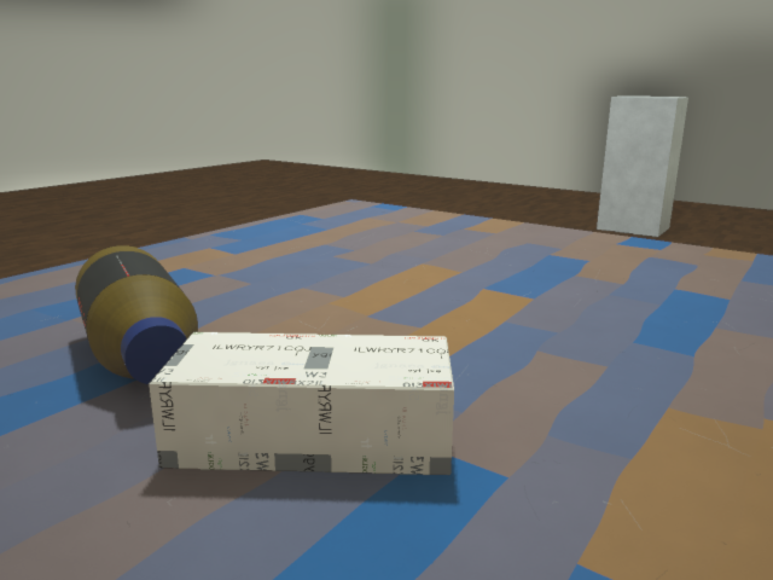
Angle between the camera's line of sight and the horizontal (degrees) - 18 deg
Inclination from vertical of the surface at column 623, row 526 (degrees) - 90 deg
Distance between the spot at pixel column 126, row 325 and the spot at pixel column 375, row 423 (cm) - 13.8cm
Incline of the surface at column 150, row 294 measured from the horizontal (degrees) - 32 deg
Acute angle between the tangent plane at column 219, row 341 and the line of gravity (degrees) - 90 deg
